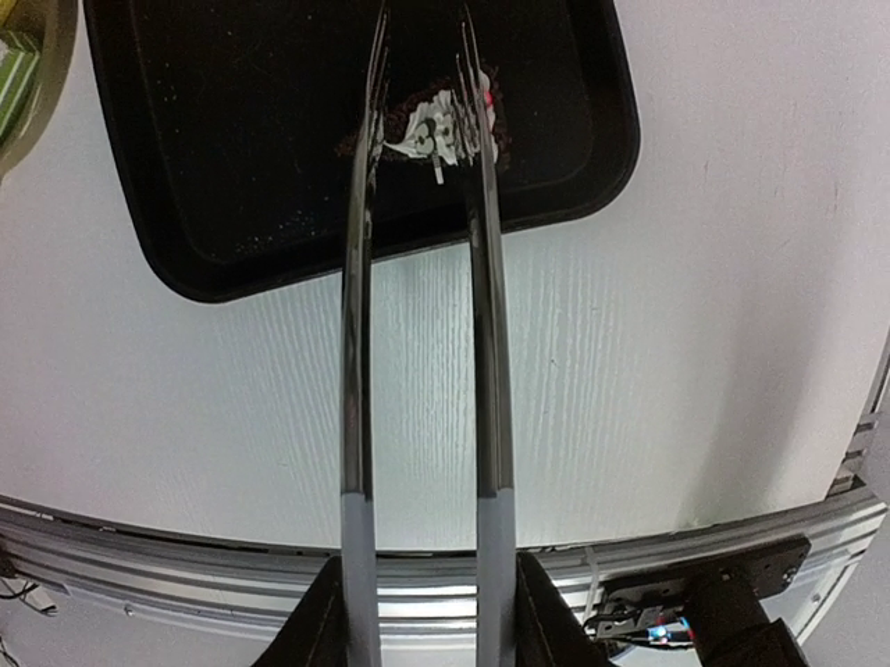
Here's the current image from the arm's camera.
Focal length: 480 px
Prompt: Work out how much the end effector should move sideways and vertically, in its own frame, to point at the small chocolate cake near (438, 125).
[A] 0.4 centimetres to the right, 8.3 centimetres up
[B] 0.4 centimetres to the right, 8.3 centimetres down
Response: [A]

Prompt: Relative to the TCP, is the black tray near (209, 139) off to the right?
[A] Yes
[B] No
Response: [B]

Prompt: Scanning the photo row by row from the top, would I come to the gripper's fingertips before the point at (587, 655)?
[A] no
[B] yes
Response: [B]

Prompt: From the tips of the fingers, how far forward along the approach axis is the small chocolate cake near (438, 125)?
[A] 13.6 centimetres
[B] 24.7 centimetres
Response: [A]

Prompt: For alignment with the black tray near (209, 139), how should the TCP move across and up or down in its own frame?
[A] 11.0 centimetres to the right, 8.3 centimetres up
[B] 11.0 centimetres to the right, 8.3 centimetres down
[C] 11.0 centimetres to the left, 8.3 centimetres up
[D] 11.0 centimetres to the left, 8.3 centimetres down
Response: [C]

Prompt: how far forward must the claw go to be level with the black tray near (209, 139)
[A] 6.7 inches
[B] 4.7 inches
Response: [A]

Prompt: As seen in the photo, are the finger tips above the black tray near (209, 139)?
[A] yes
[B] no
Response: [B]

